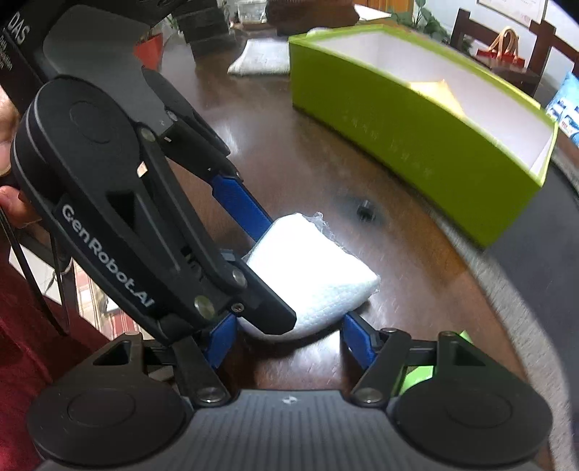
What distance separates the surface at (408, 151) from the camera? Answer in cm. That's 21.5 cm.
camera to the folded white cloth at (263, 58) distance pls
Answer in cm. 39.9 cm.
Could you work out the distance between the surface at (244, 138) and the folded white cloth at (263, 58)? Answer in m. I get 0.247 m.
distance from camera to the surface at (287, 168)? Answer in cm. Approximately 25.7 cm.
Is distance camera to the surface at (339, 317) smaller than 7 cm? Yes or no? no
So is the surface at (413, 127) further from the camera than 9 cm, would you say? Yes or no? yes
